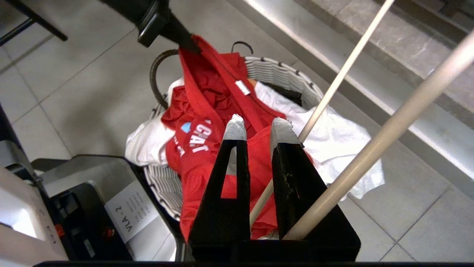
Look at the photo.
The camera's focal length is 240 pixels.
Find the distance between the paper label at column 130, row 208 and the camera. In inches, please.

20.9 in

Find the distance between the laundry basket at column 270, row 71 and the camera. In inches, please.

20.1 in

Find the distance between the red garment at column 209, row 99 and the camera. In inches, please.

16.9 in

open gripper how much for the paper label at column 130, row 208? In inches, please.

3.8 in

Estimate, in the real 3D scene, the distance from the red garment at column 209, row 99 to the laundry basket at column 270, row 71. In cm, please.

16.0 cm

